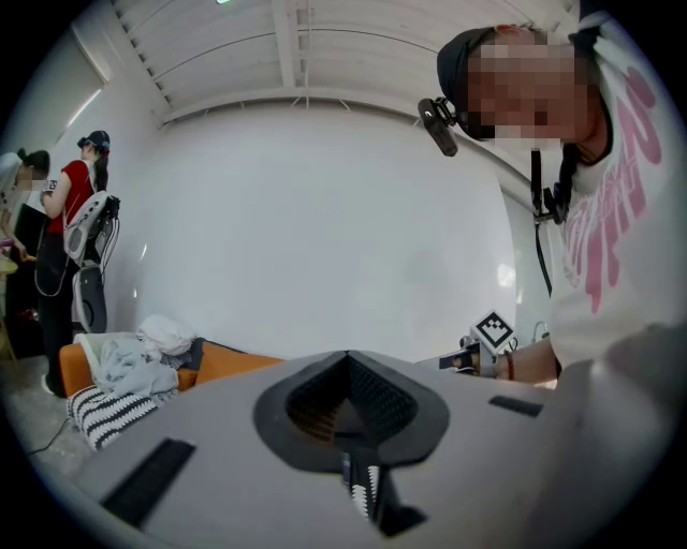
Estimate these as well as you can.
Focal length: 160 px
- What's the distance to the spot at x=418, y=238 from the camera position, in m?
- Somewhere near 0.929 meters.
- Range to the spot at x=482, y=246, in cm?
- About 98.5 centimeters.
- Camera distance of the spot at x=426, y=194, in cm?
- It's about 100.1 centimeters away.
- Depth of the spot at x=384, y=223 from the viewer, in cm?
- Estimated at 92.3 centimeters.
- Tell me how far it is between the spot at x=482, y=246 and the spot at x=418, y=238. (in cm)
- Roughly 57.8 centimeters.
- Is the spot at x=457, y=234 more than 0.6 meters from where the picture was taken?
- yes
